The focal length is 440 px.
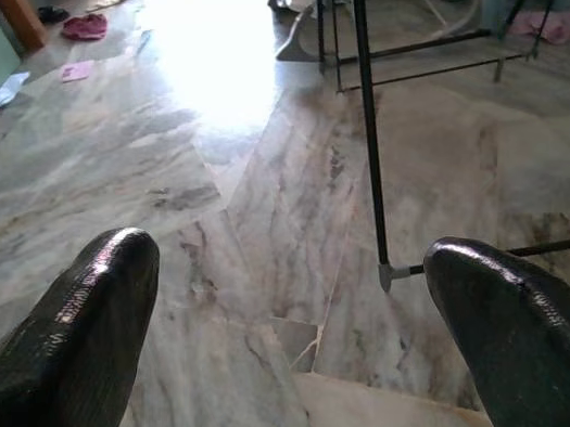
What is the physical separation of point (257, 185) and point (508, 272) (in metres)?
1.072

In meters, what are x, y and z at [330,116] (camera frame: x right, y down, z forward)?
(0.131, -0.273, 1.274)

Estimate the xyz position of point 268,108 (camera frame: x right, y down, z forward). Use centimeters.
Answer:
(-4.6, -31.1, 134.7)

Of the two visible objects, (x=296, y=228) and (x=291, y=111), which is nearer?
(x=296, y=228)

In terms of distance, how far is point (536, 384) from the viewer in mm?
67

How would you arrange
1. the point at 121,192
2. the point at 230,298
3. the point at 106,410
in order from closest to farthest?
the point at 106,410
the point at 230,298
the point at 121,192

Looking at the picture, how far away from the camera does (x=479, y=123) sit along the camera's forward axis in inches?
45.59

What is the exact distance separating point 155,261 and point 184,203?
1068 mm

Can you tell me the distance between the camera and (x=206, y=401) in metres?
0.801

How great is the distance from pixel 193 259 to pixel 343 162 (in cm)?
44.8

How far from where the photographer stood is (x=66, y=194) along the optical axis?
124.1cm

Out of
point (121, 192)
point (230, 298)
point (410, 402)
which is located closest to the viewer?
point (410, 402)

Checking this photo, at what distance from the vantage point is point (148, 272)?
0.302ft

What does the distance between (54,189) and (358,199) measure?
33.89 inches

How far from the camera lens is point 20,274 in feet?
3.523

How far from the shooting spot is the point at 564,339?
6.2 centimetres

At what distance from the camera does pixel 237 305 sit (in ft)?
3.029

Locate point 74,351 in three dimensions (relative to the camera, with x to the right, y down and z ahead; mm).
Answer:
(-29, 19, 60)

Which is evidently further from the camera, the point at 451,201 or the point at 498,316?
the point at 451,201

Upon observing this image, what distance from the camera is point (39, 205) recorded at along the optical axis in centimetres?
123.3

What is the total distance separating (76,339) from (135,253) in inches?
1.07

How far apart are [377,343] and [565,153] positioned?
65.0 cm

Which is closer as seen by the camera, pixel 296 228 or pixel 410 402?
pixel 410 402
